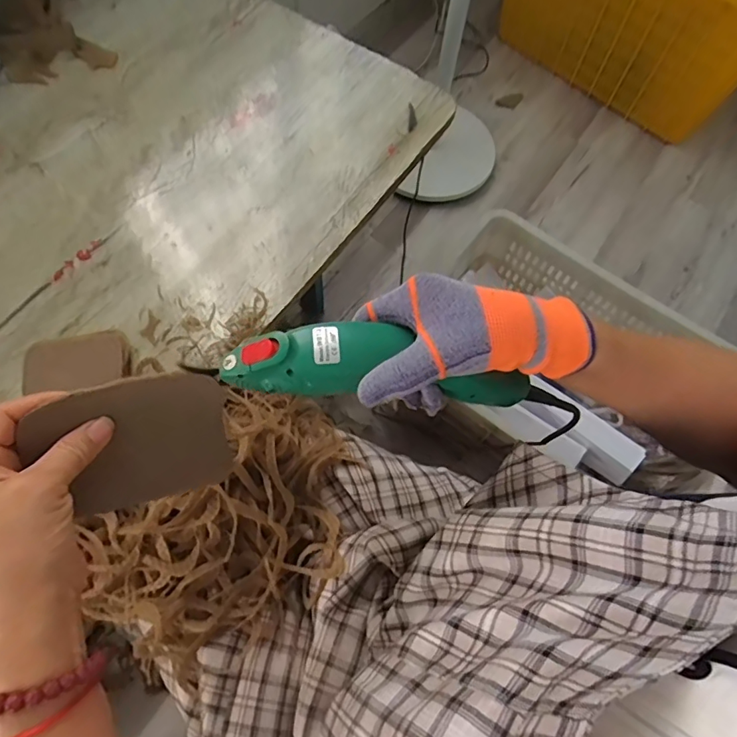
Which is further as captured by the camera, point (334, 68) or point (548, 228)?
point (548, 228)

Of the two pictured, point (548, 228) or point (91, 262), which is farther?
point (548, 228)

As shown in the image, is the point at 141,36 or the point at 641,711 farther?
the point at 141,36

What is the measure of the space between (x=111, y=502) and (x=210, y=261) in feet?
0.997

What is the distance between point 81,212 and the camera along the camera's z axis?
575 millimetres

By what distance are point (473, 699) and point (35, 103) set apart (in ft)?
2.600

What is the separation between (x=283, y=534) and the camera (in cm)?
42.9

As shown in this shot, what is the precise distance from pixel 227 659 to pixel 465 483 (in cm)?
26.8

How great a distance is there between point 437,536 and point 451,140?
1.165 m

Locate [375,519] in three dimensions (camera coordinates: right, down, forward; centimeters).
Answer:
(0.6, 14.0, 46.3)

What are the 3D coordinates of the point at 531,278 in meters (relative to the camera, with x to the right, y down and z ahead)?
(0.321, -0.177, 0.983)

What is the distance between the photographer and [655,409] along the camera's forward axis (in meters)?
0.340

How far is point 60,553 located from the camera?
259mm

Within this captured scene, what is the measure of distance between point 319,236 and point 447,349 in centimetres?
33.0

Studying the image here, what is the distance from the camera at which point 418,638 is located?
0.258 m

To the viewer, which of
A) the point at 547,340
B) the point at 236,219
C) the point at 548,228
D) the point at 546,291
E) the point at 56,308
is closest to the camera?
the point at 547,340

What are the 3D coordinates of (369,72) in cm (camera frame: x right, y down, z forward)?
(0.1, -41.0, 69.0)

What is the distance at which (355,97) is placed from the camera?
0.674 m

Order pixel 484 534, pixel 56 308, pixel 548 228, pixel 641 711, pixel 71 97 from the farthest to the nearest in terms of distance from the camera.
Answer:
pixel 548 228
pixel 71 97
pixel 56 308
pixel 484 534
pixel 641 711

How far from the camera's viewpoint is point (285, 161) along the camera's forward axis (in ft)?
2.021

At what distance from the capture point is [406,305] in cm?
31.3

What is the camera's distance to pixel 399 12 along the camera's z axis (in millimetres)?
1622

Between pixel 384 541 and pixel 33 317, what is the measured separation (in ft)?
1.390
